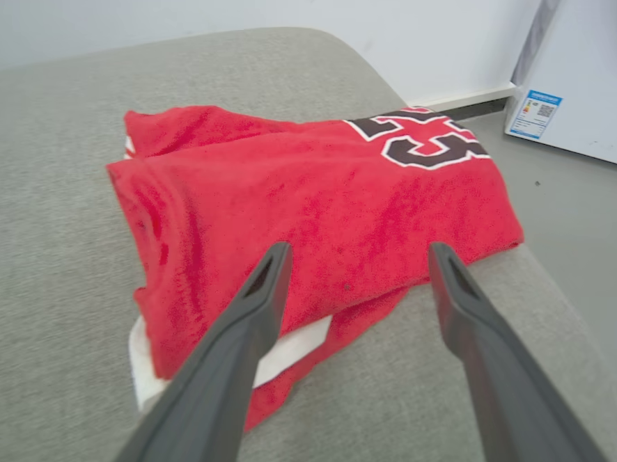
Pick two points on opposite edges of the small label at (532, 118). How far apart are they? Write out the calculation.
Real span ~ 10.7 cm
Edge pixels: (523, 136), (546, 94)
Apparent span = sqrt((546 - 523)**2 + (136 - 94)**2) = 48 px
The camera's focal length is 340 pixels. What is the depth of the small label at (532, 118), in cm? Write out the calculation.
Distance = focal length * real span / apparent span = 340 * 10.7 / 48 = 75.8 cm
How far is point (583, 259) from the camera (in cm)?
68.3
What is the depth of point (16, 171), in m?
0.209
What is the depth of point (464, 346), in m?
0.078
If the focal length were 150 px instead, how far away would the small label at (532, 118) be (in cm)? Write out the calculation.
Distance = focal length * real span / apparent span = 150 * 10.7 / 48 = 33.4 cm
